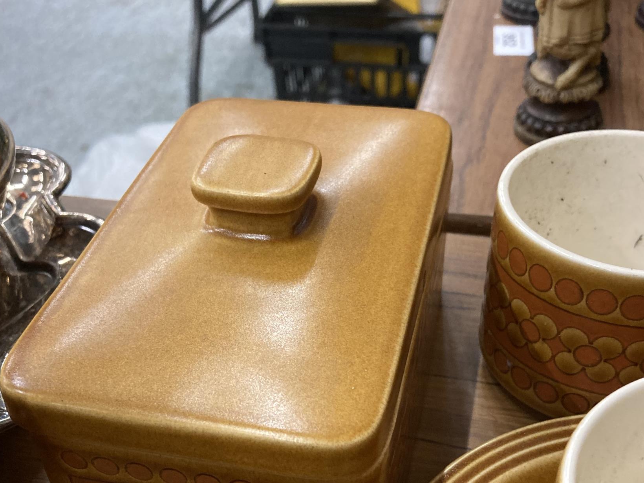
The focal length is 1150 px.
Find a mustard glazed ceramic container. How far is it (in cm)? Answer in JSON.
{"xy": [244, 347], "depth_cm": 37.9}
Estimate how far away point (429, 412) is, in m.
0.440
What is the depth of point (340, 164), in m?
0.421
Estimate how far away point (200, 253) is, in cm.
40.0
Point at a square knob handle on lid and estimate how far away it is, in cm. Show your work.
Pixel: (257, 185)
Edge pixels: (191, 189), (316, 180)
Apparent size = √((316 − 191)² + (189 − 180)²) = 125 px
Real size ≈ 4.3 cm
Depth = focal length × real size ÷ apparent size = 1150 × 4.3 ÷ 125 = 39.6 cm
